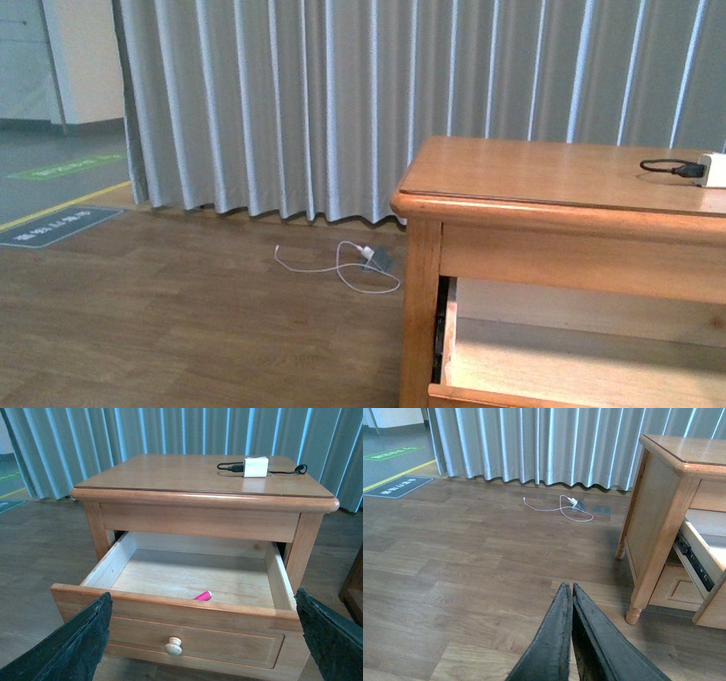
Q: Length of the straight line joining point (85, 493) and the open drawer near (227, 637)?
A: Estimated: 357 mm.
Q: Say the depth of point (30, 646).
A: Its depth is about 709 mm.
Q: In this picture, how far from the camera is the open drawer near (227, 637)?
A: 309 mm or so.
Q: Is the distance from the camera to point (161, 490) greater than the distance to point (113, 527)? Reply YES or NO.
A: NO
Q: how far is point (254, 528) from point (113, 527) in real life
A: roughly 282 mm
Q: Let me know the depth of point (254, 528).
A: Maybe 413 mm.
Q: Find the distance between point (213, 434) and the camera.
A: Point (213, 434) sits about 1432 mm away.
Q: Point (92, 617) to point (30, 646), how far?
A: My estimate is 826 mm.
